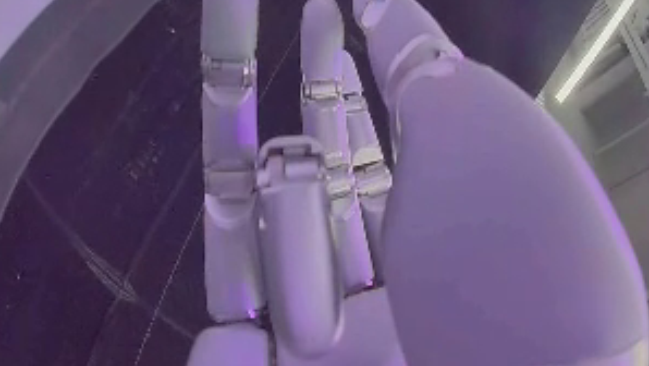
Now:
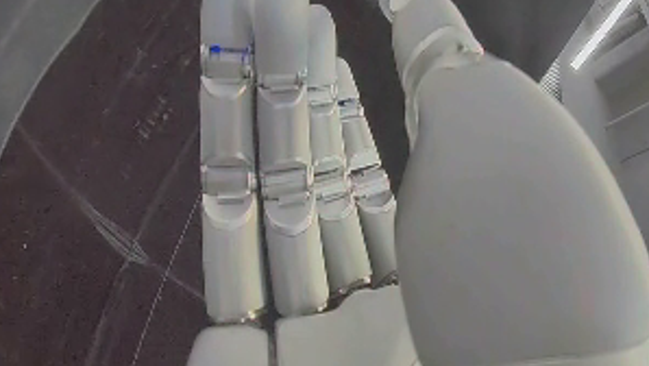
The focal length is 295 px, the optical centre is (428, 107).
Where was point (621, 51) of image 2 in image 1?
[606, 80]
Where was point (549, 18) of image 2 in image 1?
[530, 55]
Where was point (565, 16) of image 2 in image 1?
[545, 52]
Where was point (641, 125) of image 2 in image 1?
[628, 151]
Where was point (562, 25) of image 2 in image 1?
[544, 61]
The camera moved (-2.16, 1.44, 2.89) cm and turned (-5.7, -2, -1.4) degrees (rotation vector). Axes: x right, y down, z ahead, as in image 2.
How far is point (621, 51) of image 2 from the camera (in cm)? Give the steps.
Same point in image 1: (606, 80)
Lens distortion: too large to triangulate
Depth ≈ 277.1 cm
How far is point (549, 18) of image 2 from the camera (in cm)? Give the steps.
Same point in image 1: (530, 55)
Lens distortion: too large to triangulate
Depth ≈ 127.8 cm
